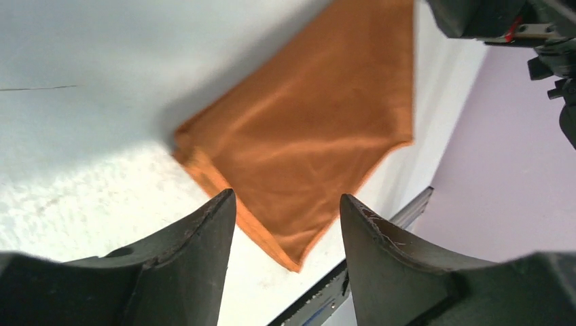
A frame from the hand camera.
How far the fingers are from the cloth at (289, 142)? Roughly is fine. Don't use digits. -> Eight centimetres.
